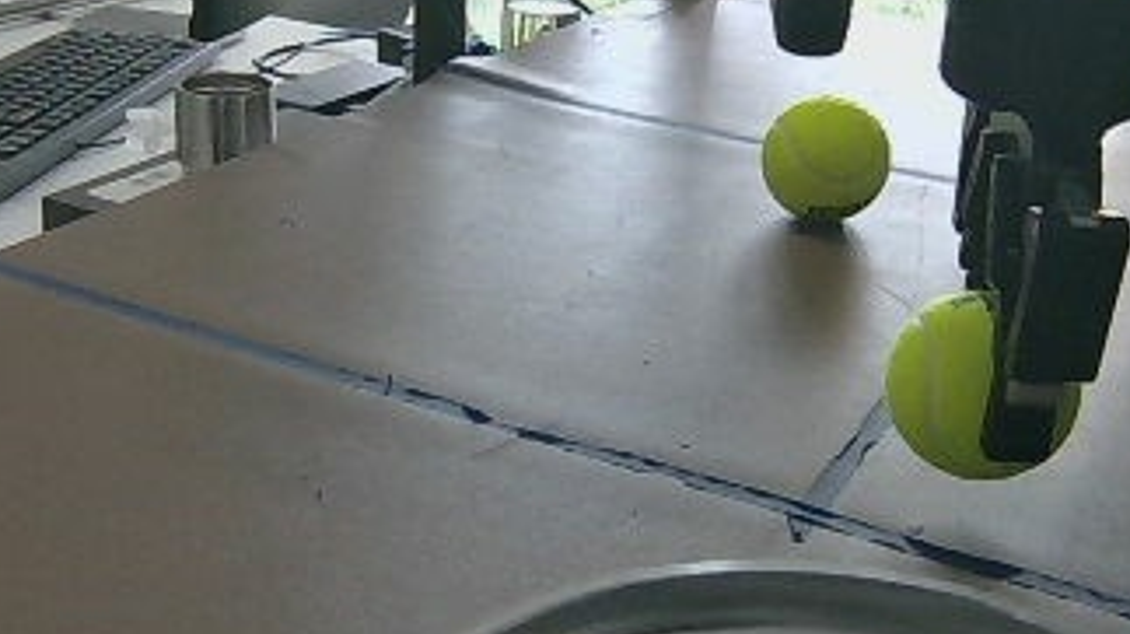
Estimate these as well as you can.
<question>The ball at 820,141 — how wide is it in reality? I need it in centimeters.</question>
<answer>About 6.6 centimeters</answer>
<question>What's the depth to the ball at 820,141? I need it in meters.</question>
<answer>About 0.829 meters</answer>
